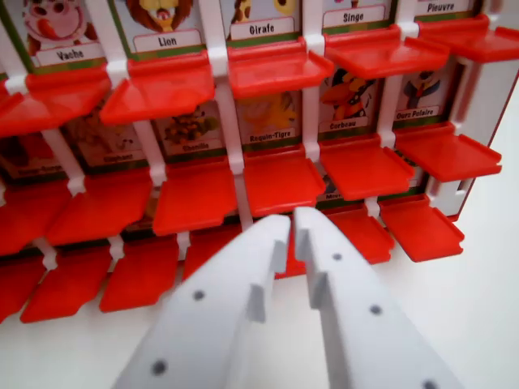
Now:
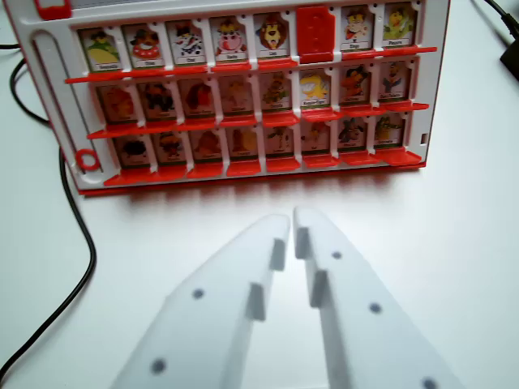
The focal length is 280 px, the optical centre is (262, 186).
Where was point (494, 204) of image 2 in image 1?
out of view
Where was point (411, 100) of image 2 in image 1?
[455, 125]
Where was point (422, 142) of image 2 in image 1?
[460, 188]
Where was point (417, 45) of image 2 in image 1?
[487, 17]
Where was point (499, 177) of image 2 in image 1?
out of view
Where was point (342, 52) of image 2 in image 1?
[326, 35]
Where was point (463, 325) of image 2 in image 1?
out of view
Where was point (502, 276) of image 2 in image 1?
out of view
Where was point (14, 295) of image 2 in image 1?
out of view
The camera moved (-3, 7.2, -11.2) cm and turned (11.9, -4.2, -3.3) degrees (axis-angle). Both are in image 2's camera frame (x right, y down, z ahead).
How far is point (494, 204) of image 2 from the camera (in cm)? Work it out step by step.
In image 1: out of view, so can't triangulate
Depth ≈ 24.0 cm
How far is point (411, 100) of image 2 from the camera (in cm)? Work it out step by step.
In image 1: (455, 125)
Lens distortion: small
Corrected for the turn = (455, 125) rotated by (-11.9, 4.2, 3.3) degrees = (484, 194)
Shift in y = 194 − 100 = 94 px
Pixels from centre = 194 − 186 = 8 px
Depth = (focal length × move down − pixels from centre × move ahead) ÷ shift = (280 × 7.2 − 8 × (-11.2)) ÷ 94 = (2016 − (-89.6)) ÷ 94 = 2105.6 ÷ 94 = 22.4 cm
